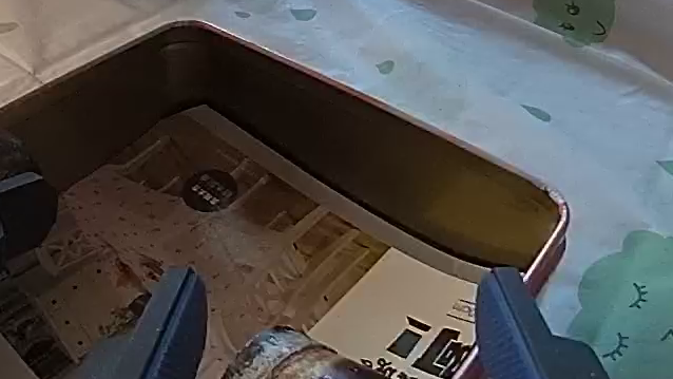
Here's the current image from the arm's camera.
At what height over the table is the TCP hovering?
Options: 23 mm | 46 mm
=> 46 mm
